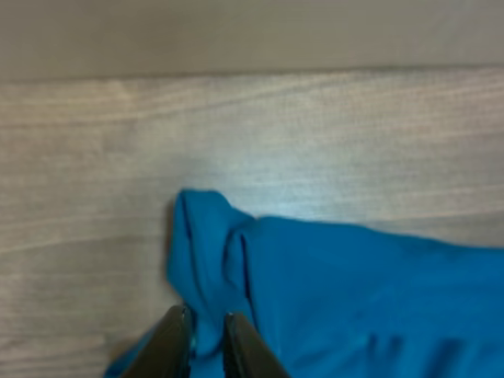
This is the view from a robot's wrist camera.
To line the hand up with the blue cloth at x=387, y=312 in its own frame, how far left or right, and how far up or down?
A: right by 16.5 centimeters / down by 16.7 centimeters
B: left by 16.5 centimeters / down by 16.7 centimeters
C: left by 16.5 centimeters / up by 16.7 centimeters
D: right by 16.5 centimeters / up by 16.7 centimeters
A: right by 16.5 centimeters / down by 16.7 centimeters
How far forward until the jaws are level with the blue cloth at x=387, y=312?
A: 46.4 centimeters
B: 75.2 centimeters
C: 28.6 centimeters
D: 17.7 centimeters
D: 17.7 centimeters
